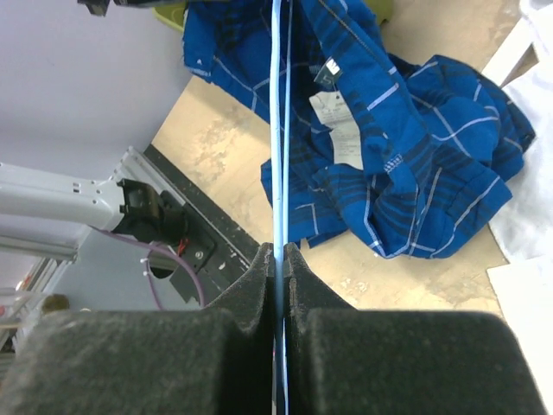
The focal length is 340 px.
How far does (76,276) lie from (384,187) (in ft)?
2.543

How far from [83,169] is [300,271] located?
2.632 ft

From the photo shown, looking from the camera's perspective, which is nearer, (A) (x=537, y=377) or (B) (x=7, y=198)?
(A) (x=537, y=377)

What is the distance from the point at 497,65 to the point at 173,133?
0.610m

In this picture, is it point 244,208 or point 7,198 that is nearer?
point 7,198

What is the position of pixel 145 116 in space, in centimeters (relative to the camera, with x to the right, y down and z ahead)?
(-31.8, -22.3, 78.5)

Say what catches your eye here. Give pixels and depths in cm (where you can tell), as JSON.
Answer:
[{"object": "shirt", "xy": [406, 147], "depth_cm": 25.9}, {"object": "wire", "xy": [276, 130]}]

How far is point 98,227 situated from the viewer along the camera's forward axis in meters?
0.501

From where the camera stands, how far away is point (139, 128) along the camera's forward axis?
79.2 centimetres

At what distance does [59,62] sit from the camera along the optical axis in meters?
0.622

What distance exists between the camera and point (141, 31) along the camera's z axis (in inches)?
27.01

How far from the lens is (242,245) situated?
0.575 meters

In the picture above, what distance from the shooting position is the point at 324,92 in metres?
0.312

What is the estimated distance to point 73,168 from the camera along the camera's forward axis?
29.15 inches

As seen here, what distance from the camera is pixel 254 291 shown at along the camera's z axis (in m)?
0.089

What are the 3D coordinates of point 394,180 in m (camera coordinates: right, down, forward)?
(0.089, -0.025, 0.269)

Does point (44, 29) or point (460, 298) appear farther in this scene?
point (44, 29)

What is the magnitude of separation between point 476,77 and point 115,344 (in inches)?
18.48
